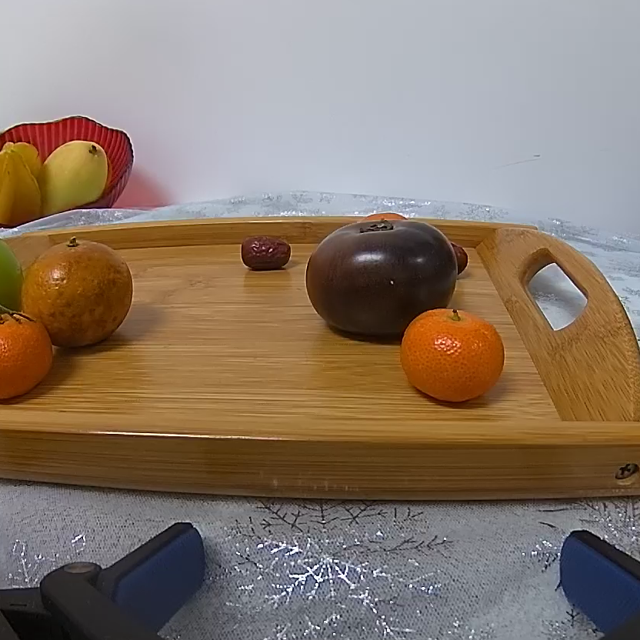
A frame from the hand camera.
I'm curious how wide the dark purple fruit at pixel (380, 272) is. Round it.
~7cm.
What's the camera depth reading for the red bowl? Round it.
~55cm.
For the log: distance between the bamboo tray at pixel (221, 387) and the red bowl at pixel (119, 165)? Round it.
~48cm.
